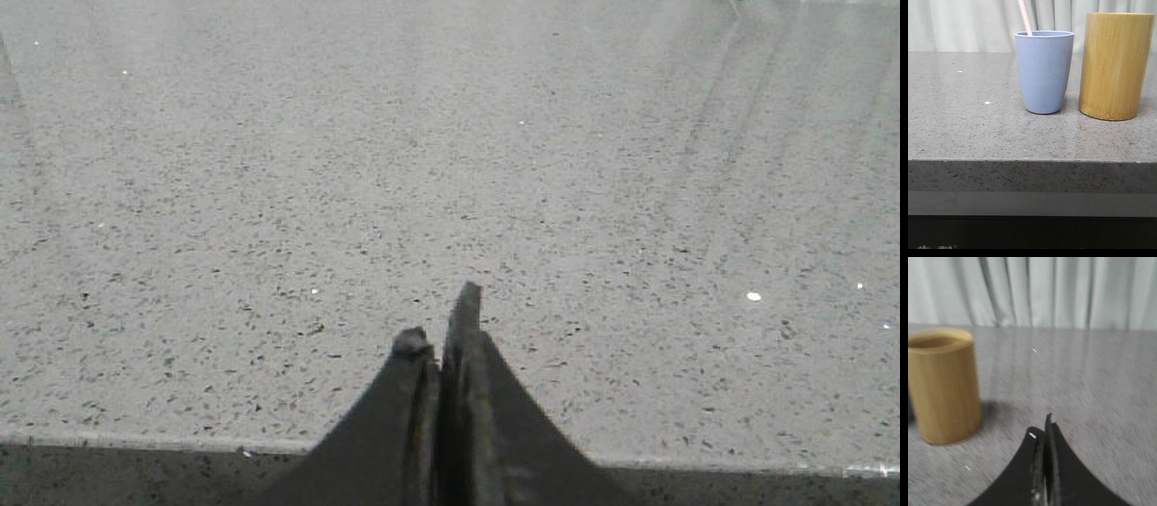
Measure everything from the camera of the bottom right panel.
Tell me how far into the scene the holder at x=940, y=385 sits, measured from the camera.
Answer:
Approximately 282 mm.
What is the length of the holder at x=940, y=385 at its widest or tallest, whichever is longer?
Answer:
Roughly 147 mm.
